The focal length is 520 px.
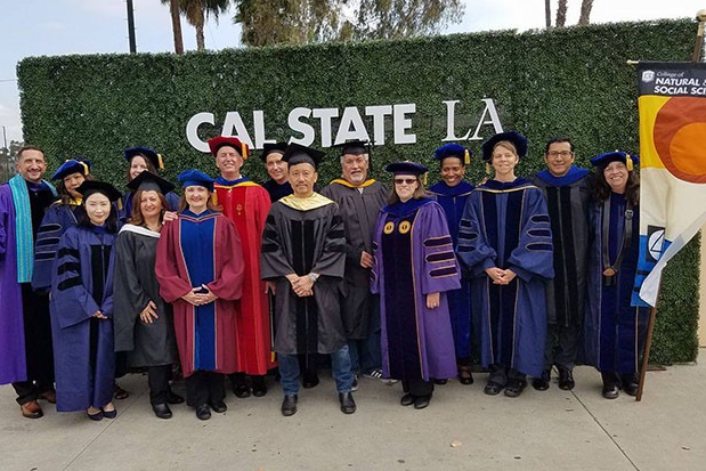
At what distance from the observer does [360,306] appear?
4.12m

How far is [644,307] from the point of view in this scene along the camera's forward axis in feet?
13.1

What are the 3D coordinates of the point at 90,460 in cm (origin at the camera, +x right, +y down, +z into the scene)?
(-165, 141, 322)

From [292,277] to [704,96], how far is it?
3.14 m

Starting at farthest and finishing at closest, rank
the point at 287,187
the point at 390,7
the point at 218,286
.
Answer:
the point at 390,7, the point at 287,187, the point at 218,286

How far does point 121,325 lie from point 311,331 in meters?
1.34

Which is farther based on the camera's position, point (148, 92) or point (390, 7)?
point (390, 7)

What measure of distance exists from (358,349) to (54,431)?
7.72ft

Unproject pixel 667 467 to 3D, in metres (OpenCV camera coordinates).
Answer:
(1.80, 1.33, 3.02)

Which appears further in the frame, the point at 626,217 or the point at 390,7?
the point at 390,7

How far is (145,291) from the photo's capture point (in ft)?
12.2

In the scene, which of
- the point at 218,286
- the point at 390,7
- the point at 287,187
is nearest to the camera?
the point at 218,286

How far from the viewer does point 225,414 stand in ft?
12.6

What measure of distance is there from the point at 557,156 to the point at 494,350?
5.23ft

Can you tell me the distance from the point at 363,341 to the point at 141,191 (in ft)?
6.92

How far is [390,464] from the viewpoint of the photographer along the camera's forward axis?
3.08 meters

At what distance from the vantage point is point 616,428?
351 cm

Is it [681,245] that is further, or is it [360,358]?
[360,358]

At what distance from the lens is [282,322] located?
3747 millimetres

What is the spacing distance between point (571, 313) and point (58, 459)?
376 cm

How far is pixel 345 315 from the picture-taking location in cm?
412

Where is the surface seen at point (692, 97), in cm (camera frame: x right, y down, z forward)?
(237, -96, 373)

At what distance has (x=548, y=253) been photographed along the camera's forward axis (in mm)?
3915
